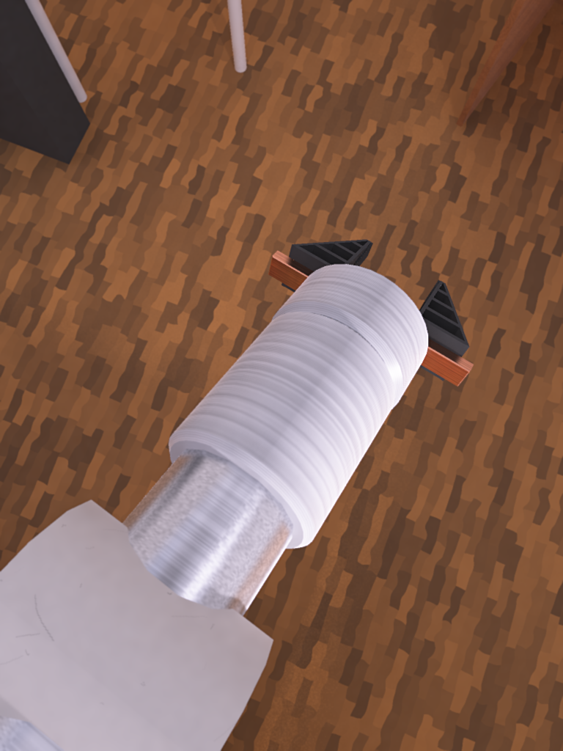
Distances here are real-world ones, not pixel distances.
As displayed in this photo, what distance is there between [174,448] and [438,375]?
0.146 m

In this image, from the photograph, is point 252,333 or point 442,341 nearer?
point 442,341

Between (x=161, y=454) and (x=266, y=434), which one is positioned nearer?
(x=266, y=434)

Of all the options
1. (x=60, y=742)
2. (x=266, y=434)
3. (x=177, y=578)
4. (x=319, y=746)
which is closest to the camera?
(x=60, y=742)

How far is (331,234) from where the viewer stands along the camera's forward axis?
1.239m

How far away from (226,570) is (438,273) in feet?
3.726

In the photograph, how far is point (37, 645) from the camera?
5.99 inches

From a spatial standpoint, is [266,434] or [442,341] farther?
[442,341]

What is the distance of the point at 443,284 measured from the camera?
0.303 meters

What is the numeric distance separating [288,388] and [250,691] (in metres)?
0.102

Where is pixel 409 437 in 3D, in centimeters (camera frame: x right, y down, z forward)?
(26.5, 12.8, 115.5)

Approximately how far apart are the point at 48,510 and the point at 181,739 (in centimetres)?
108.8

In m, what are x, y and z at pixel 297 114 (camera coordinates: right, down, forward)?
(0.038, -0.604, 1.294)

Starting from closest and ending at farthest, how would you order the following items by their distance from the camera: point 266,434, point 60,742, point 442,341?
point 60,742 < point 266,434 < point 442,341

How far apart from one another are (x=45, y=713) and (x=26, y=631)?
2.2 centimetres

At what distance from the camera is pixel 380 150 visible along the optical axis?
4.190 ft

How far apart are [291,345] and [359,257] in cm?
9.9

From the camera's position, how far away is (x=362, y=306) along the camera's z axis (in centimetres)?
24.2

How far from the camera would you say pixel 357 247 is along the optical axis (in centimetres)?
30.6

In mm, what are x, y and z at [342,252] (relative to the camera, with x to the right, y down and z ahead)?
(33, -66, 300)

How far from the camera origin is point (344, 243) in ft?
0.996

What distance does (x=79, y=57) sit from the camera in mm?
1322

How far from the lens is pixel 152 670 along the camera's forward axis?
0.155 metres
